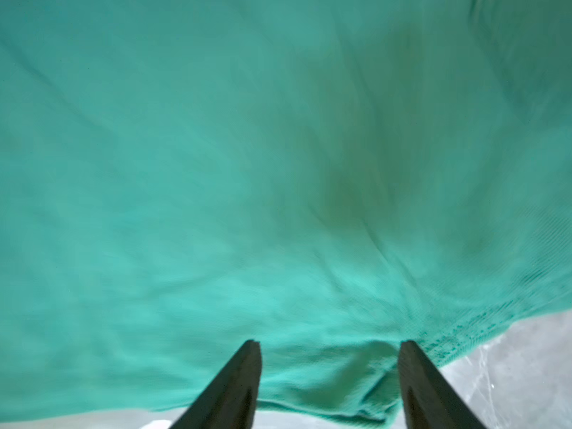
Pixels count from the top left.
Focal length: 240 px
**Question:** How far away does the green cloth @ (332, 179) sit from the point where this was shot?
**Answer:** ~5.6 inches

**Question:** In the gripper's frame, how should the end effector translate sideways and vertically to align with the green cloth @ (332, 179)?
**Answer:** 0.2 inches to the right; 1.7 inches up

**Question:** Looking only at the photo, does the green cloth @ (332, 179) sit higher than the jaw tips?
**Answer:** yes

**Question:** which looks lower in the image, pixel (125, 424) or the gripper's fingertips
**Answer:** pixel (125, 424)

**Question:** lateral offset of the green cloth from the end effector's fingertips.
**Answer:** 0.2 inches to the right

